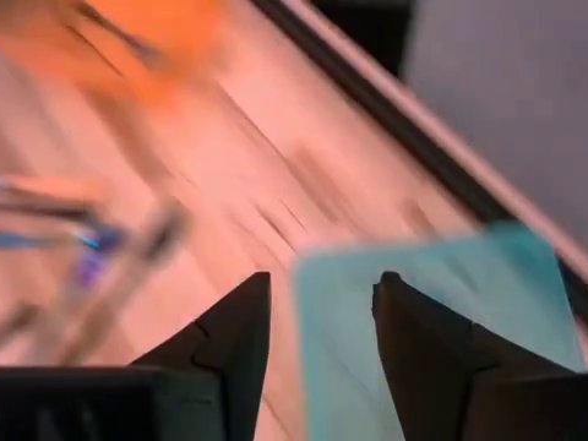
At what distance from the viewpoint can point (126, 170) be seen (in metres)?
0.43

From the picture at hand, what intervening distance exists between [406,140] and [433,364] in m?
0.35

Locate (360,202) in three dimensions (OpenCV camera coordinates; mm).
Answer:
(64, -17, 385)

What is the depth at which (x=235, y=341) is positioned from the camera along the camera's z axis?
0.217 ft

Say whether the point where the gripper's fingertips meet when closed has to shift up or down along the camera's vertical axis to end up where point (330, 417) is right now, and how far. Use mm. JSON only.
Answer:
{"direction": "down", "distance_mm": 141}

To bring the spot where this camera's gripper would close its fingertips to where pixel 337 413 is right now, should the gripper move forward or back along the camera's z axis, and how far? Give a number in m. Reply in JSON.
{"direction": "forward", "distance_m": 0.213}

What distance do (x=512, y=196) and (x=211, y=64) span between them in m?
0.35

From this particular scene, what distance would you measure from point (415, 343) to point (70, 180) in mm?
444

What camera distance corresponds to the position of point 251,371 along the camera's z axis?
0.257 ft

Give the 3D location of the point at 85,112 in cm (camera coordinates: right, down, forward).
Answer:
(-24.8, -12.9, 46.0)

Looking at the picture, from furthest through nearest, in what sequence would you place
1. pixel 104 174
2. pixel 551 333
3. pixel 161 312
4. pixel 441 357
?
1. pixel 104 174
2. pixel 161 312
3. pixel 551 333
4. pixel 441 357

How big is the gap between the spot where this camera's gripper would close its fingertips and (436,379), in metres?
0.04

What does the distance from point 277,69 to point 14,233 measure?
13.43 inches

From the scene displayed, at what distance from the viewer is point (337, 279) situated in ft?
1.19

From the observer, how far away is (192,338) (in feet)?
0.22

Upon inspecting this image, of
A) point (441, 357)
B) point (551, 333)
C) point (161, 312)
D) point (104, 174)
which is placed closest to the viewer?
point (441, 357)

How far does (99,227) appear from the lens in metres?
0.41

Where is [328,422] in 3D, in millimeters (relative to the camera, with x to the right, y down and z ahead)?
(28, 164, 321)

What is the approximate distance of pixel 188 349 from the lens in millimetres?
63

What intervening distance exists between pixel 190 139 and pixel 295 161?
12.1 centimetres

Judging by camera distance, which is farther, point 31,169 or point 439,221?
point 31,169

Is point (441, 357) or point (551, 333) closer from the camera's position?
point (441, 357)

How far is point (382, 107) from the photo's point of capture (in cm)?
40.9

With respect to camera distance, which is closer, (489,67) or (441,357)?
(441,357)

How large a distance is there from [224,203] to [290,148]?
90 mm

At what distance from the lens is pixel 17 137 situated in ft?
1.50

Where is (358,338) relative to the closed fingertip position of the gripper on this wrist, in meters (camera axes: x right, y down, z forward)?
(0.048, 0.083, 0.232)
